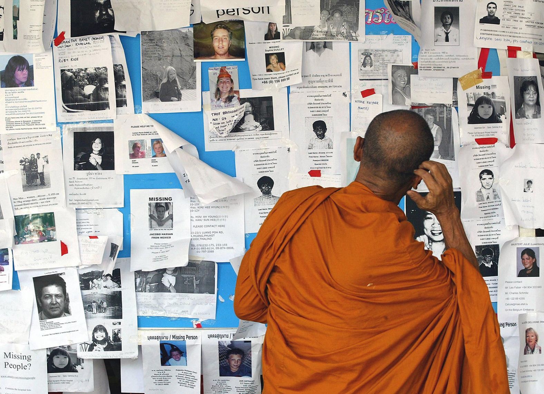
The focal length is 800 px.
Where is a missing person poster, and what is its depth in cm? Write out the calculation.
Pixel: (108, 312)
Opposite edges: (111, 357), (117, 261)
Size in the image = √((117 - 111)² + (357 - 261)²) = 96 px
Physical size ≈ 33.7 cm
Depth = focal length × physical size / size in the image = 800 × 33.7 / 96 = 280.8 cm
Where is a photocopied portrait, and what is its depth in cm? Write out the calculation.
Pixel: (220, 41)
Opposite edges: (194, 43), (244, 39)
Size in the image = √((244 - 194)² + (43 - 39)²) = 50 px
Physical size ≈ 17.0 cm
Depth = focal length × physical size / size in the image = 800 × 17.0 / 50 = 272.0 cm
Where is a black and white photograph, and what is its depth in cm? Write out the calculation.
Pixel: (178, 279)
Opposite edges: (135, 282), (215, 276)
Size in the image = √((215 - 135)² + (282 - 276)²) = 80 px
Physical size ≈ 27.8 cm
Depth = focal length × physical size / size in the image = 800 × 27.8 / 80 = 278.0 cm
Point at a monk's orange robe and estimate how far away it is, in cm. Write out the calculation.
Pixel: (365, 301)
Opposite edges: (250, 249), (504, 366)
Size in the image = √((504 - 250)² + (366 - 249)²) = 280 px
Physical size ≈ 72.8 cm
Depth = focal length × physical size / size in the image = 800 × 72.8 / 280 = 208.0 cm
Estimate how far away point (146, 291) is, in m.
2.760
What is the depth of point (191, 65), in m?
2.674
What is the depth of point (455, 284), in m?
2.069
